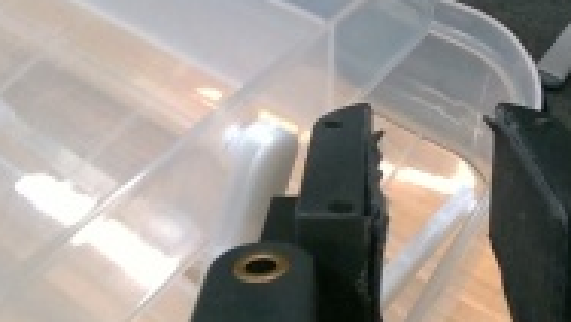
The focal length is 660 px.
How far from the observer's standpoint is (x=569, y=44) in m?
1.340

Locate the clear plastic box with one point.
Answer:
(41, 53)

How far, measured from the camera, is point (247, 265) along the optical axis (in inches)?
2.84

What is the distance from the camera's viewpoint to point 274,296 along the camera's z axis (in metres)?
0.066

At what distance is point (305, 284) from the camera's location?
6.8 cm
